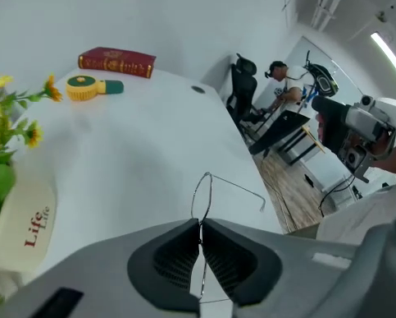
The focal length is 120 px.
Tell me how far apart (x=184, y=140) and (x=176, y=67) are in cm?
92.0

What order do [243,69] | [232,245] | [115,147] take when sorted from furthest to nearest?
1. [243,69]
2. [115,147]
3. [232,245]

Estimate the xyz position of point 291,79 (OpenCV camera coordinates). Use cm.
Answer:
(96.6, -82.6, 96.4)

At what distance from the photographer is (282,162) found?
2.273 meters

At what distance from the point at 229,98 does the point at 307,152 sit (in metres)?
2.239

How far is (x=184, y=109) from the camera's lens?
0.359 metres

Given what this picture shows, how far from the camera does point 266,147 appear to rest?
158.9 cm

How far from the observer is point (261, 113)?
182.1 centimetres

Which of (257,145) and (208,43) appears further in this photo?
(257,145)

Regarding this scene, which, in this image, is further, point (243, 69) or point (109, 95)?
point (243, 69)

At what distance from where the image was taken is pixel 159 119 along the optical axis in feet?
0.922

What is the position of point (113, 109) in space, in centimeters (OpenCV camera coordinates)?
(-18.9, -10.9, 23.6)

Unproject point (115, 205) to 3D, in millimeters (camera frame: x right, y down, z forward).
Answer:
(-110, 63, 143)

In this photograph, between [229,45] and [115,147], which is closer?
[115,147]

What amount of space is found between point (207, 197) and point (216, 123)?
257 mm

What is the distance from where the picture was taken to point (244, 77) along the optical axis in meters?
1.268

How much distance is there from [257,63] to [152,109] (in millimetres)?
2518

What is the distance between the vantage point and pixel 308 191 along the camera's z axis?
215.2cm

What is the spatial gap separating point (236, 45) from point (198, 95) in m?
1.336

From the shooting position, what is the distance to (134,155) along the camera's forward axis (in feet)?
0.659

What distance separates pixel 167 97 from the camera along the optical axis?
36.0cm

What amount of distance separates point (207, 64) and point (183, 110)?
44.21 inches

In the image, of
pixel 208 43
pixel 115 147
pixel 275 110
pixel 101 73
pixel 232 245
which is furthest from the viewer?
pixel 275 110
